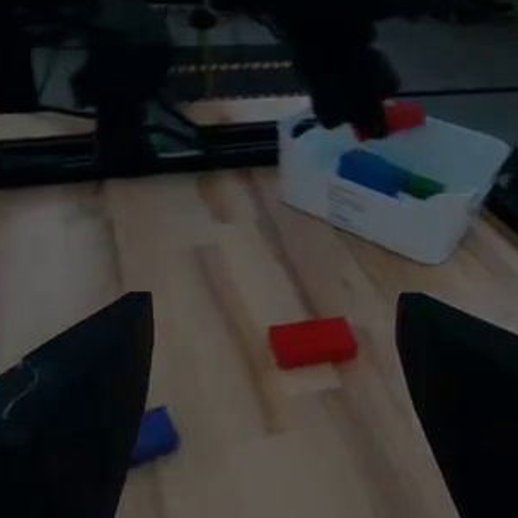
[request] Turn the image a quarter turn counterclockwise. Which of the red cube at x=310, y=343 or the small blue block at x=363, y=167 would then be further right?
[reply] the red cube
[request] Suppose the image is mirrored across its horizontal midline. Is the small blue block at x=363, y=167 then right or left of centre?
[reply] right
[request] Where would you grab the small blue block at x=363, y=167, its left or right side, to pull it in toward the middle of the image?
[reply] left
